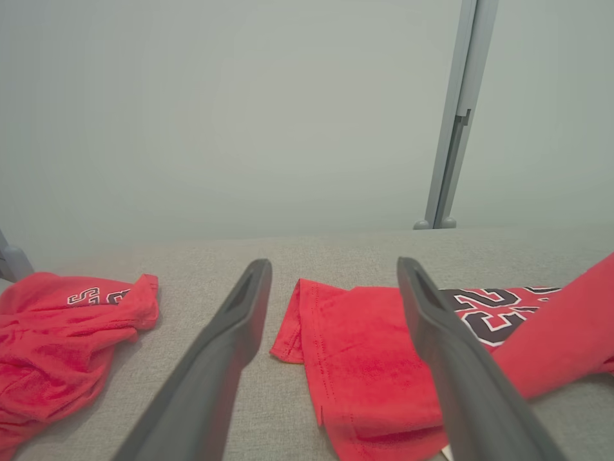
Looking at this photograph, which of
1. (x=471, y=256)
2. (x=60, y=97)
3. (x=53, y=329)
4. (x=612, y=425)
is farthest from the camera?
(x=60, y=97)

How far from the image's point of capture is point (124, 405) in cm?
24.2

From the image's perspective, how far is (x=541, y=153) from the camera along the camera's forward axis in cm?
69.8

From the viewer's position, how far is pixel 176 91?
2.010 ft

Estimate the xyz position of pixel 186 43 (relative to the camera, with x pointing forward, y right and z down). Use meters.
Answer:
(0.578, -0.207, -0.324)

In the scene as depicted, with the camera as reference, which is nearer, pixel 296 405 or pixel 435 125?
pixel 296 405

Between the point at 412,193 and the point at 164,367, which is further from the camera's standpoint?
the point at 412,193

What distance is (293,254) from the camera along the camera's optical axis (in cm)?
42.2

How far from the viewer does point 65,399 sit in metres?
0.222

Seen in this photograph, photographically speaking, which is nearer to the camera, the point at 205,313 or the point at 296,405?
the point at 296,405

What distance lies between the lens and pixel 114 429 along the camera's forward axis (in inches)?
8.90

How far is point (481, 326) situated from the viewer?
25.1cm

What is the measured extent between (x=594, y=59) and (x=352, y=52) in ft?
1.711

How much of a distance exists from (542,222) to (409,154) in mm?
444

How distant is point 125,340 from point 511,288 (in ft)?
1.255

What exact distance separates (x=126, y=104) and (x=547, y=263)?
733 millimetres

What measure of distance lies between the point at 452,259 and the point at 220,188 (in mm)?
503

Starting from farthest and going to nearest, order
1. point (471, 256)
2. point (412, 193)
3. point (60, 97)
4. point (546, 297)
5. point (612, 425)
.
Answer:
1. point (412, 193)
2. point (60, 97)
3. point (471, 256)
4. point (546, 297)
5. point (612, 425)

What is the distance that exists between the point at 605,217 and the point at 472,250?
71.7 centimetres

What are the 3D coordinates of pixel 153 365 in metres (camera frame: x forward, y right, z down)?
(0.271, -0.128, 0.113)

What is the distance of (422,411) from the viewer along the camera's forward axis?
20.0 cm

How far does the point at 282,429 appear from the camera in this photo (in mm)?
214

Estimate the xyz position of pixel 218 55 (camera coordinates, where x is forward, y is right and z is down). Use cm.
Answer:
(58.8, -15.5, -31.1)
